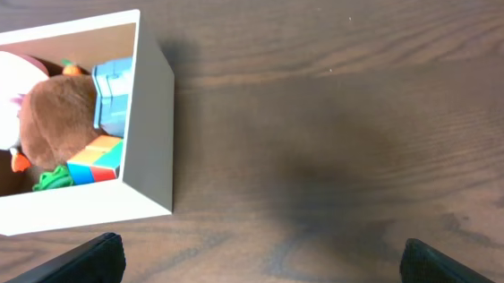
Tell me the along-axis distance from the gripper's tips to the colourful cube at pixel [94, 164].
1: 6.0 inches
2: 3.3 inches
1
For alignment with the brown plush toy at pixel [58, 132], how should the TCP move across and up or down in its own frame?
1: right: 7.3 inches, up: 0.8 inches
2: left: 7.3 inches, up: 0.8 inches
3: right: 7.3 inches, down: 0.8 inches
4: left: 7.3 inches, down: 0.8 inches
4
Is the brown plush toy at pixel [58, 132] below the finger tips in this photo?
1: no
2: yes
1
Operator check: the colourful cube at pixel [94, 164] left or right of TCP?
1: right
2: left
2
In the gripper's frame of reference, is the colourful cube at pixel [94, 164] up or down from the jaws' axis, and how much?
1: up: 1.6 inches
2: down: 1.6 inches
2
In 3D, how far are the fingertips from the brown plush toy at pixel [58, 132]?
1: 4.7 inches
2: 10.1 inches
2
